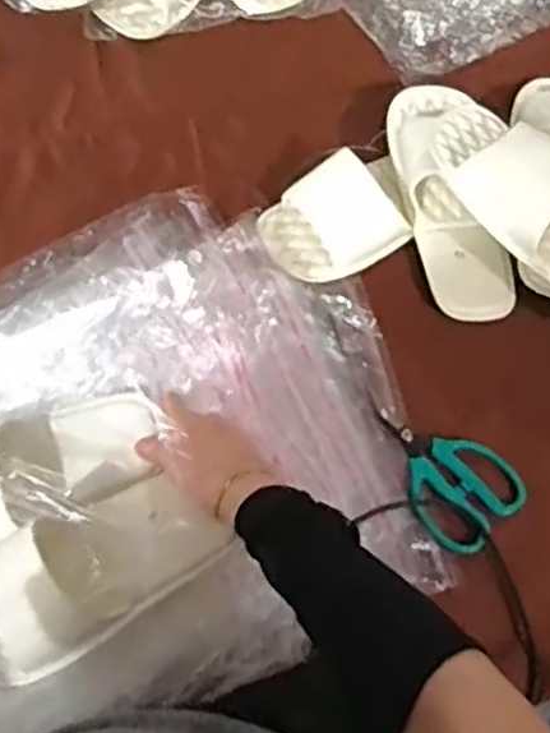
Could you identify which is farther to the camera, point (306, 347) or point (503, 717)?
point (306, 347)

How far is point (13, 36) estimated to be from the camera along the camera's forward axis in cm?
82.4

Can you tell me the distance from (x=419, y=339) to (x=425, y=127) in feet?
0.641

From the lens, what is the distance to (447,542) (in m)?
0.647

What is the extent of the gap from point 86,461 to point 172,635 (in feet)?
0.495

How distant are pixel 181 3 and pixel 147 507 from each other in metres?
0.556

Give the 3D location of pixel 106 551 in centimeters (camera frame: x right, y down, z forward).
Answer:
(-12.4, 13.5, 58.5)

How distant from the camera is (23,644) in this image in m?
0.563

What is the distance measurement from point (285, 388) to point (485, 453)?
0.178 metres

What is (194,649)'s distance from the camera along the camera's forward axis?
599mm

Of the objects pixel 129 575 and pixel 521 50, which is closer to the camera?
pixel 129 575

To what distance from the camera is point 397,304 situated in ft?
2.384

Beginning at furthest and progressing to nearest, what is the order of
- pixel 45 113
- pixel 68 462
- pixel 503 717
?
pixel 45 113, pixel 68 462, pixel 503 717

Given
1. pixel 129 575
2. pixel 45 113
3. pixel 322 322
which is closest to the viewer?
pixel 129 575

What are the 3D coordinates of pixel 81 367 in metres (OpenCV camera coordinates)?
(-0.160, 0.000, 0.648)

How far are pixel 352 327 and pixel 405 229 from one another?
0.109 metres

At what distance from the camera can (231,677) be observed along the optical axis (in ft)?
1.907

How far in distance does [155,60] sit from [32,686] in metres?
0.617

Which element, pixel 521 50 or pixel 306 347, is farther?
pixel 521 50

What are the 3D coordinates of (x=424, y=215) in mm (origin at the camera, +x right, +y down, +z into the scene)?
(140, -142, 741)

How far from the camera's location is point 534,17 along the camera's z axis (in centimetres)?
85.3

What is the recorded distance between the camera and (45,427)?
2.127 ft

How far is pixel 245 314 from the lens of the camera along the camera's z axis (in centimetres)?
68.9
